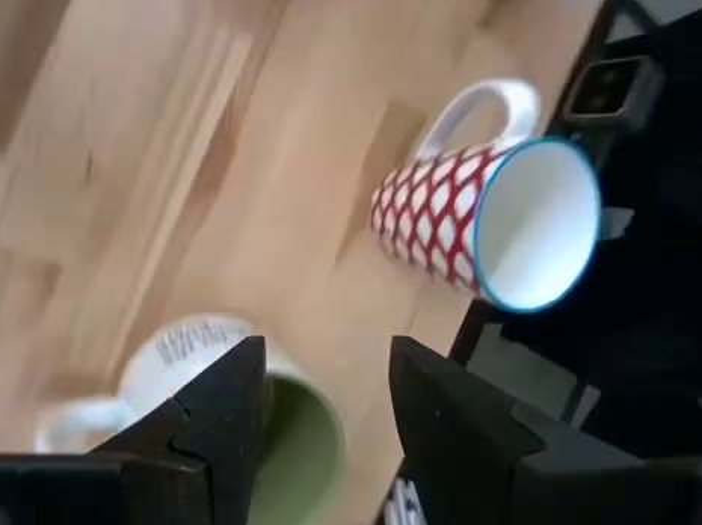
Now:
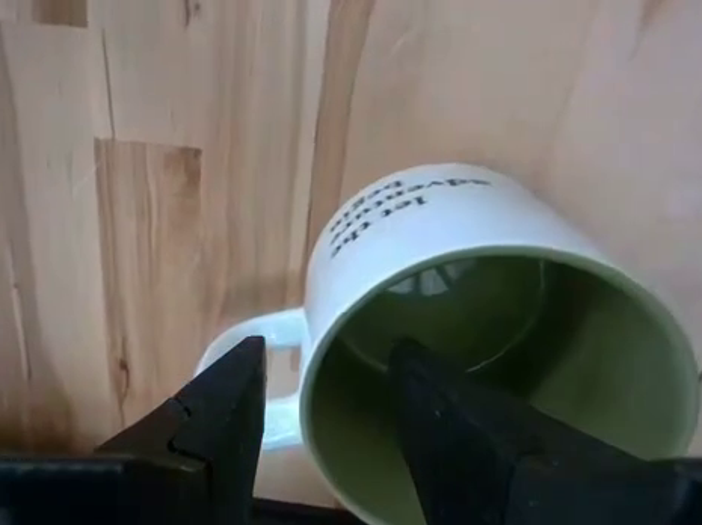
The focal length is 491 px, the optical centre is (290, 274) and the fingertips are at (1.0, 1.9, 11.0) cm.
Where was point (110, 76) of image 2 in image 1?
[8, 199]
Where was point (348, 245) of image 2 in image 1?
[179, 362]
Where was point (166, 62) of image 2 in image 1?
[58, 205]
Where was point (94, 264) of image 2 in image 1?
out of view
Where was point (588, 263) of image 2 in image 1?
[312, 385]
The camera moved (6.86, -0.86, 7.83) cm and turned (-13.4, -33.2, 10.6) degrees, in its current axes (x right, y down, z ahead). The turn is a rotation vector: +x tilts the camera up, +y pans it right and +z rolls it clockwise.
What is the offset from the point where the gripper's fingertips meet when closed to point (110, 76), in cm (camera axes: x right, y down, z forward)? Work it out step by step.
Same point in image 1: (8, 199)
Lens distortion: small
Without the rotation = (8, 199) rotated by (13.4, 33.2, -10.6) degrees = (295, 117)
Shift in x = 295 - 110 = 185 px
Pixels from centre = 295 - 290 = 5 px
Depth = (focal length * move right - pixels from centre * move ahead) / shift = (491 * 6.86 - 5 * 7.83) / 185 = (3368.26 - 39.15) / 185 = 3329.11 / 185 = 18.0 cm
Right of the camera = (x - centre x) * depth / focal length = (110 - 290) * 18.0 / 491 = -6.6 cm
Down from the camera = (y - centre y) * depth / focal length = (76 - 274) * 18.0 / 491 = -7.3 cm
From the fingertips = (right, down, depth) - fingertips = (-6.6, -7.3, 18.0) - (1.0, 1.9, 11.0) = (-7.6, -9.2, 7.0) cm
Between the fingers? no
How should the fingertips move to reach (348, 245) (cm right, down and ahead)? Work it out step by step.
Same point in image 1: (179, 362)
Lens distortion: small
Without the rotation = (179, 362) rotated by (13.4, 33.2, -10.6) degrees = (480, 237)
Shift in x = 480 - 348 = 132 px
Pixels from centre = 480 - 290 = 190 px
Depth = (focal length * move right - pixels from centre * move ahead) / shift = (491 * 6.86 - 190 * 7.83) / 132 = (3368.26 - 1487.7) / 132 = 1880.56 / 132 = 14.2 cm
Right of the camera = (x - centre x) * depth / focal length = (348 - 290) * 14.2 / 491 = 1.7 cm
Down from the camera = (y - centre y) * depth / focal length = (245 - 274) * 14.2 / 491 = -0.8 cm
From the fingertips = (right, down, depth) - fingertips = (1.7, -0.8, 14.2) - (1.0, 1.9, 11.0) = (0.7, -2.7, 3.2) cm
Between the fingers? no
